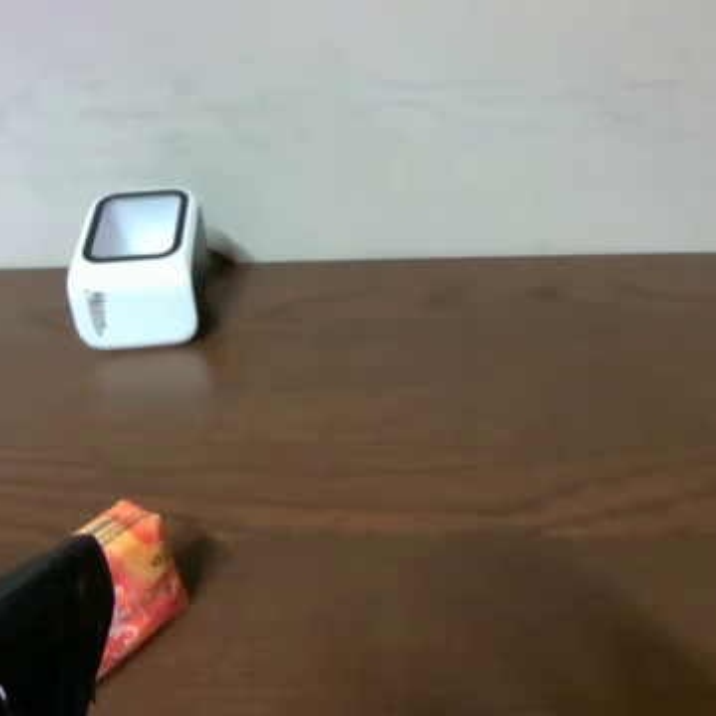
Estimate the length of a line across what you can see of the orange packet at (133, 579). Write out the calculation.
True size: about 5.9 cm
Opposite edges: (122, 499), (143, 643)
Size in the image = sqrt((143 - 122)^2 + (643 - 499)^2) = 146 px
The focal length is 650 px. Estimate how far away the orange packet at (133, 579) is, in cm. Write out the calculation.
Depth = focal length * true size / size in the image = 650 * 5.9 / 146 = 26.3 cm
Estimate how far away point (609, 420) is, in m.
0.380
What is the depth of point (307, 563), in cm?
29.8
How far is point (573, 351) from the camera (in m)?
0.447
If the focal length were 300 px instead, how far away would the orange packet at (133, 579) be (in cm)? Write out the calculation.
Depth = focal length * true size / size in the image = 300 * 5.9 / 146 = 12.1 cm
